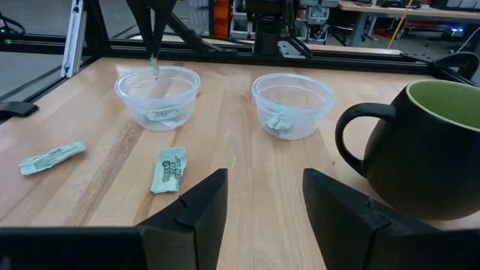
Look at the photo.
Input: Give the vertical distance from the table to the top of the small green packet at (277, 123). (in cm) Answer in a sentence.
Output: Its top is 3.5 cm up.
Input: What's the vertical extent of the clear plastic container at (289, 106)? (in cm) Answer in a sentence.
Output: It's 5.0 cm tall.
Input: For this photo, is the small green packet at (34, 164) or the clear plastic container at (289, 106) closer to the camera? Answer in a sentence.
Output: The small green packet is in front.
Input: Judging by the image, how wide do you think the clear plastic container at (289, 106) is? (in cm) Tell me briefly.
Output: Around 9.0 cm across.
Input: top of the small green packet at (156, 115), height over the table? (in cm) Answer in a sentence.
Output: It reaches 3.2 cm.
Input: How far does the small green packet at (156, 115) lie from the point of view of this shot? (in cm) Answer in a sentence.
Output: I'd say 29.5 cm.
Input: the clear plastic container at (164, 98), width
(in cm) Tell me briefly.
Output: roughly 8.5 cm
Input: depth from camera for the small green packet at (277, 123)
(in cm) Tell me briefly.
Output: 29.8 cm from the camera.
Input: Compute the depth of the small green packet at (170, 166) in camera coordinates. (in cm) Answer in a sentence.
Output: I'd say 25.7 cm.
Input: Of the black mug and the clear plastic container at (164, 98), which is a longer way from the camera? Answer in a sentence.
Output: The clear plastic container is farther.
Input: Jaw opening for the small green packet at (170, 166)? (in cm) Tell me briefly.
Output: 3.0 cm or so.
